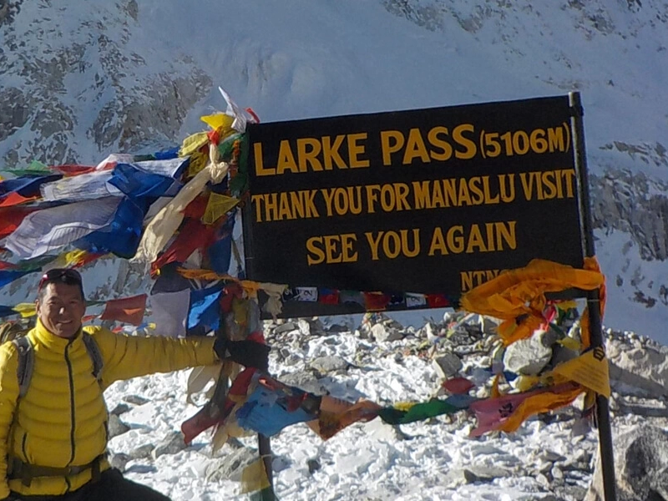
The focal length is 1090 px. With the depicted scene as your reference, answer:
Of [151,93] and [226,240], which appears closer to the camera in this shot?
[226,240]

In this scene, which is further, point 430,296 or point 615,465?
point 615,465

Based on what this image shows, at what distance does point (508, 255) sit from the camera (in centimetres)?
426

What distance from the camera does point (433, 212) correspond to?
13.9 feet

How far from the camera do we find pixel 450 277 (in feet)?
13.9

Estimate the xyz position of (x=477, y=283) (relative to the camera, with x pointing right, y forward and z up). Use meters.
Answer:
(0.54, 4.25, -0.13)

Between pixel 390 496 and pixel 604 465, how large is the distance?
79.0 inches

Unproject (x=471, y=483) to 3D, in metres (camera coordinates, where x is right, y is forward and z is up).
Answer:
(0.73, 6.00, -1.26)

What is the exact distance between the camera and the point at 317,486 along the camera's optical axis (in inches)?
253

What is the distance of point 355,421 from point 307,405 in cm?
20

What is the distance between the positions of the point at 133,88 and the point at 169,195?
19.4m

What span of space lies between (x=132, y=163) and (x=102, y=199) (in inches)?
7.8

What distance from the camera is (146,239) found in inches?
161

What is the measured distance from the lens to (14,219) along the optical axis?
4.37 m

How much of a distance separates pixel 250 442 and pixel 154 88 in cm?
1662

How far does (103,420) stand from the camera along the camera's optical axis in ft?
11.6

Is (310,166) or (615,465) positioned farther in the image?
(615,465)

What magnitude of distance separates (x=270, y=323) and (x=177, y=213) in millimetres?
7115

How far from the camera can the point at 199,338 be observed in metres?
3.99

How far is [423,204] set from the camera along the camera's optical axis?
422 cm

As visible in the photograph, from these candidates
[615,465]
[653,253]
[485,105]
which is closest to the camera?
[485,105]

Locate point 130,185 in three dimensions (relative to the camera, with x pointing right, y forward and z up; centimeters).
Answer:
(-81, 425, 26)

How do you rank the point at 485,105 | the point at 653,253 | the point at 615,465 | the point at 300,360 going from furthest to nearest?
the point at 653,253 → the point at 300,360 → the point at 615,465 → the point at 485,105
